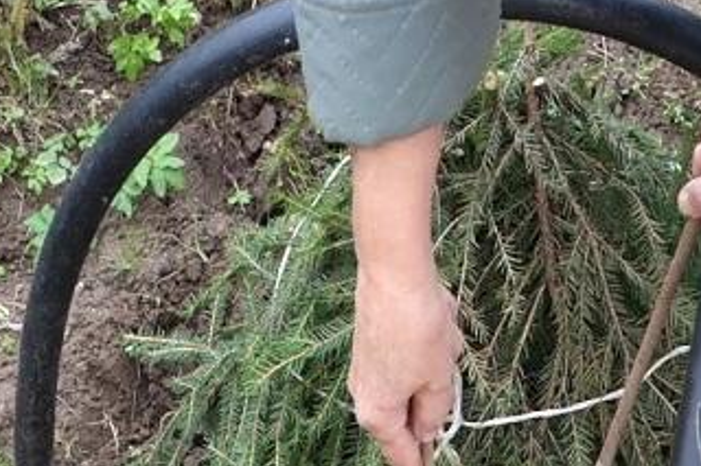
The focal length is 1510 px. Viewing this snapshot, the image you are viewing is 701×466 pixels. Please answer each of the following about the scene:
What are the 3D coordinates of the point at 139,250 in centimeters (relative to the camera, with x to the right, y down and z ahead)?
(-30, 3, 222)

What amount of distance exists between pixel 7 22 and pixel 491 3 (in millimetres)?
1524

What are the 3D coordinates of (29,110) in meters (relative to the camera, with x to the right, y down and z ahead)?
(-0.50, -0.19, 2.39)

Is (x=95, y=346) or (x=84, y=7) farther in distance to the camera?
(x=84, y=7)

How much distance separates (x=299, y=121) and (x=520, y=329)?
534 millimetres

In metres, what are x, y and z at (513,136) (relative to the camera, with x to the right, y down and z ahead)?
(0.17, -0.10, 1.61)

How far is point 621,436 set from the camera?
158cm

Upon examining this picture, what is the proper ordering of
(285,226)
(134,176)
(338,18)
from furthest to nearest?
1. (134,176)
2. (285,226)
3. (338,18)

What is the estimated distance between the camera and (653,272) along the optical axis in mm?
1688

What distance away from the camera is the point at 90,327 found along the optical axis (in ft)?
6.98

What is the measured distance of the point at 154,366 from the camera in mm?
2077

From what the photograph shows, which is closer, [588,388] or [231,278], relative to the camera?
[588,388]

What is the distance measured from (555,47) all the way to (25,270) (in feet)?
3.04

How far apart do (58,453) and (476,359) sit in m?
0.68

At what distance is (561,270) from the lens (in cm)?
165

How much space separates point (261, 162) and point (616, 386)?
0.78 meters

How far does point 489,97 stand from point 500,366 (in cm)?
29

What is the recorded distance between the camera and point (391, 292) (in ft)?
3.68

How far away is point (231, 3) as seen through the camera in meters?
2.48

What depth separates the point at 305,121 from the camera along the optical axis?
2.06 m

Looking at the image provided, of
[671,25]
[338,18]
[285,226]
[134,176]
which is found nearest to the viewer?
[338,18]

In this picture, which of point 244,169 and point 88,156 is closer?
point 88,156

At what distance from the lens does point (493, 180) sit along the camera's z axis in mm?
1614
